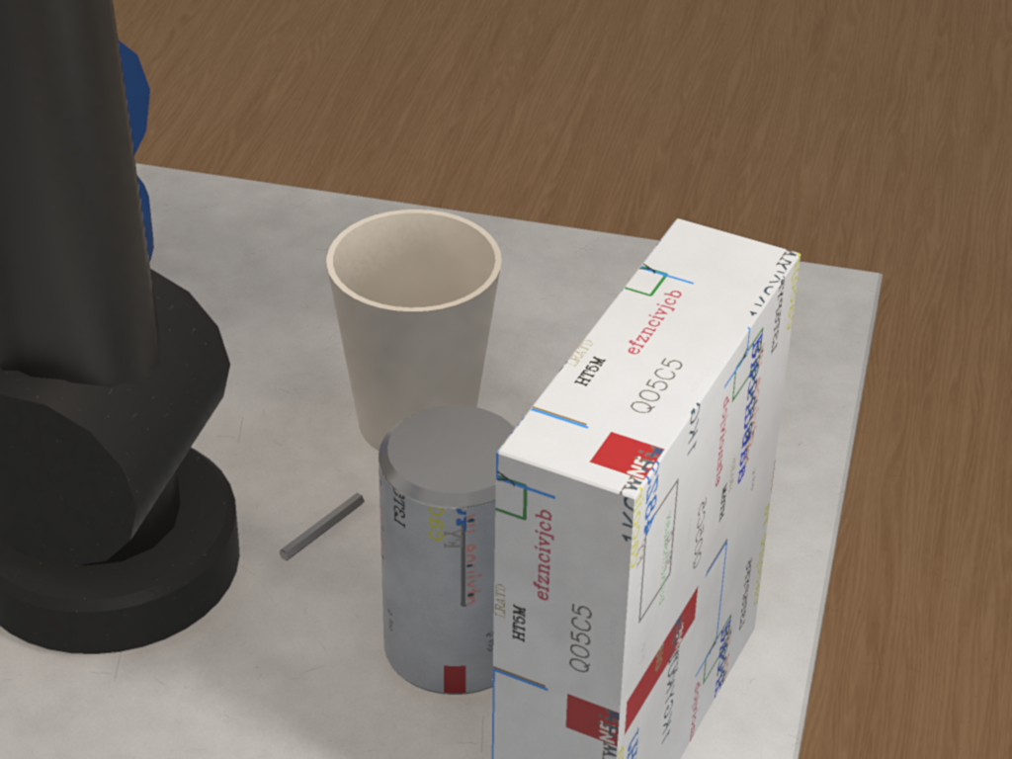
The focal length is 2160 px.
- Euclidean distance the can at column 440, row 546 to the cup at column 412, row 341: 6.1 inches
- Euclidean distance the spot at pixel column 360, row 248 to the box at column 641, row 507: 14.1 inches
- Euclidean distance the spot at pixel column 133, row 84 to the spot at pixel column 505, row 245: 9.3 inches
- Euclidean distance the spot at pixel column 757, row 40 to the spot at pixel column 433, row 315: 76.4 inches
